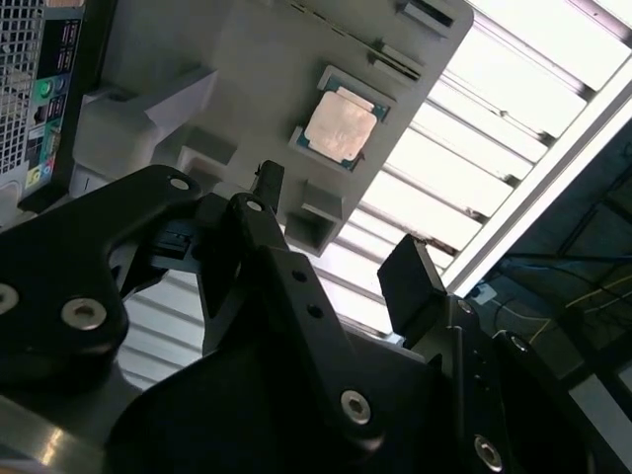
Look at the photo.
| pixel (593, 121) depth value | 29.1 cm |
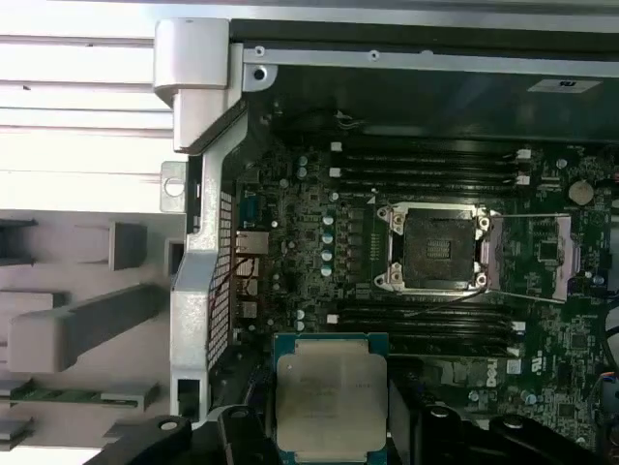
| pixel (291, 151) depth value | 31.6 cm |
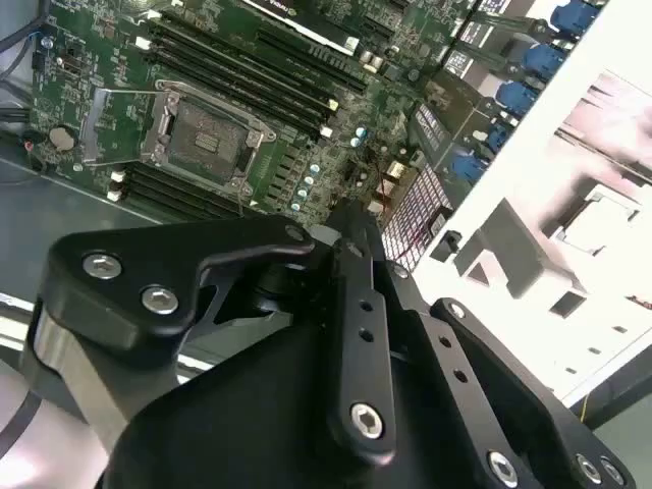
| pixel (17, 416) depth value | 34.7 cm |
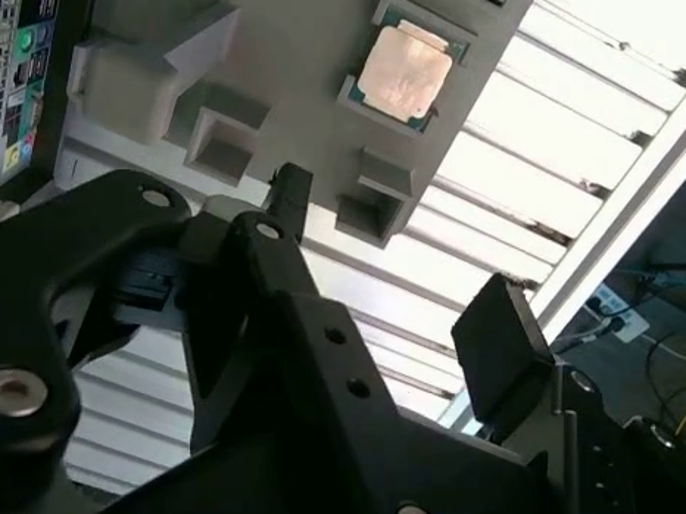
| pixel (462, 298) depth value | 41.4 cm |
